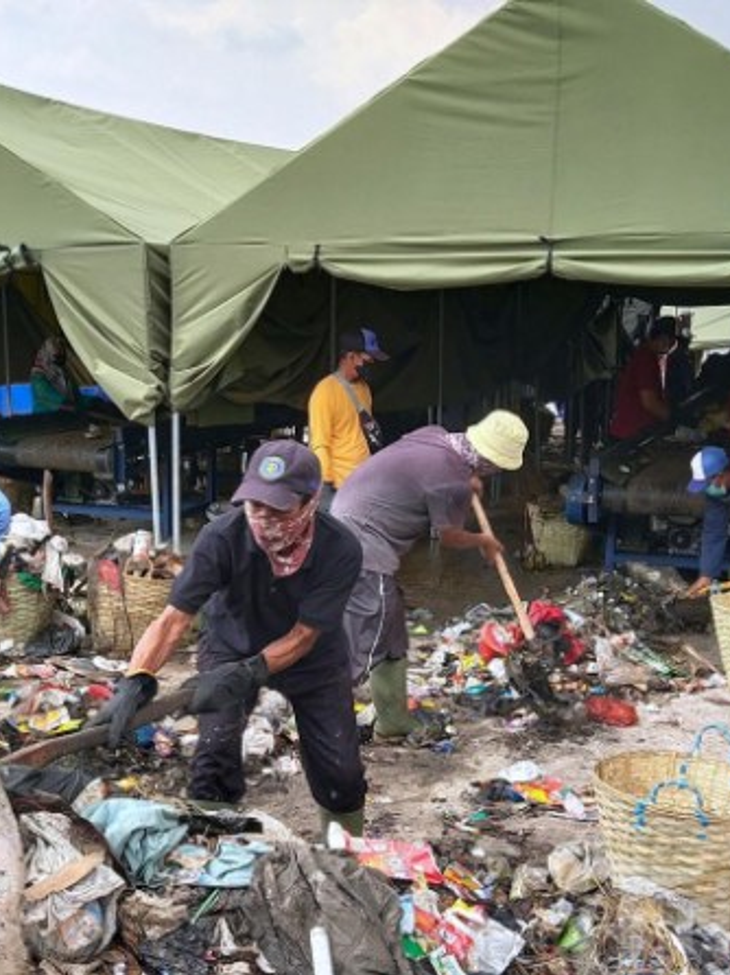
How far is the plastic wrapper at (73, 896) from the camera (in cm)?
282.2
